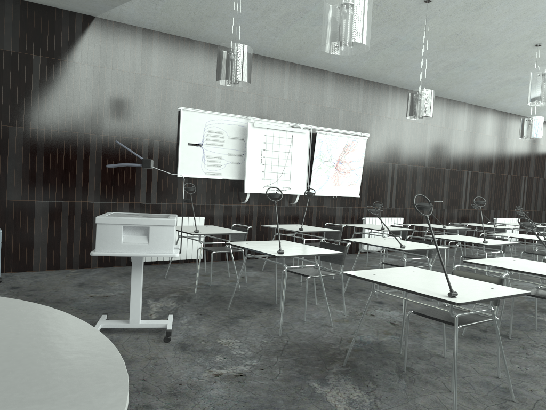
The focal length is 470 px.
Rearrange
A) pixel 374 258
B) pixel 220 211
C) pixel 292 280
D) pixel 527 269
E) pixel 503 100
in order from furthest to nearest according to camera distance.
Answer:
pixel 503 100, pixel 374 258, pixel 220 211, pixel 292 280, pixel 527 269

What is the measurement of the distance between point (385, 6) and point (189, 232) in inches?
166

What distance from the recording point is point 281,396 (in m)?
2.74

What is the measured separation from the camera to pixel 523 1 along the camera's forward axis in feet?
22.6

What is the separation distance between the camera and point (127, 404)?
3.27 feet

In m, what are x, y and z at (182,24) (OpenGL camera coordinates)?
(-1.24, 2.48, -6.49)

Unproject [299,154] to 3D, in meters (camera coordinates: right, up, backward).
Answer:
(0.44, 0.83, -7.74)

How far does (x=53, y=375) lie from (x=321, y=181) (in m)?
7.28

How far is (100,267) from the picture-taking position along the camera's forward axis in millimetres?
6304

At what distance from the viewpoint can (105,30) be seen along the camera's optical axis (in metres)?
6.19

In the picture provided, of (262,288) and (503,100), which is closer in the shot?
(262,288)

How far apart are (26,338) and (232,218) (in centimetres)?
603

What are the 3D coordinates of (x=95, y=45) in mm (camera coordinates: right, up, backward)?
(-2300, 2065, -6115)

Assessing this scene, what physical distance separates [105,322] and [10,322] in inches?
91.0

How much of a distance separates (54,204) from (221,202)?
2341 mm

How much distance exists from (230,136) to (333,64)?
233 cm

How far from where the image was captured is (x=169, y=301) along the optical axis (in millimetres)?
4719

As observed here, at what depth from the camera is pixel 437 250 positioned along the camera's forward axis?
2609mm

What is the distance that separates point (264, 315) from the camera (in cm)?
440

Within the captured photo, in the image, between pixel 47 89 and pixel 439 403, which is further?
pixel 47 89

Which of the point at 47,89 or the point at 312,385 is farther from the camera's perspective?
the point at 47,89

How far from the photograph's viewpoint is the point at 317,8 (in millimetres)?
6503

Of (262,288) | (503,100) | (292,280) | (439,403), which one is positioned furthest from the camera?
(503,100)
